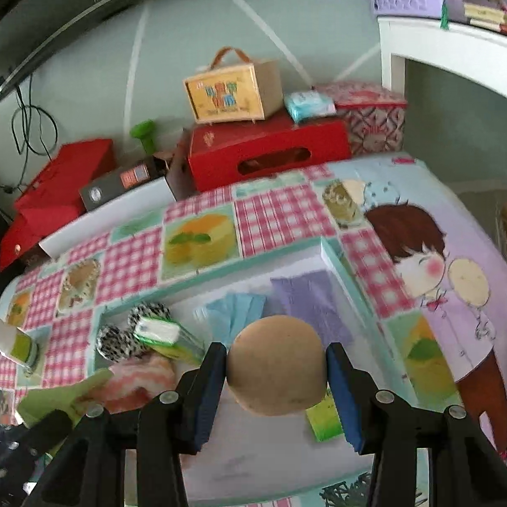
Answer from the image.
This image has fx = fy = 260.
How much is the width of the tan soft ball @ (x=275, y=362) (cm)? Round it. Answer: Roughly 5cm
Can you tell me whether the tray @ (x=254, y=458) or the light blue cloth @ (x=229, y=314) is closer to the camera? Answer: The tray
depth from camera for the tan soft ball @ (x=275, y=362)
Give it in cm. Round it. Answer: Roughly 11cm
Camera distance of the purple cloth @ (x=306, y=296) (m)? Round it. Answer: Roughly 0.25m
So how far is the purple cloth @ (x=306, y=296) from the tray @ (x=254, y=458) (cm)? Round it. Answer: Roughly 16cm
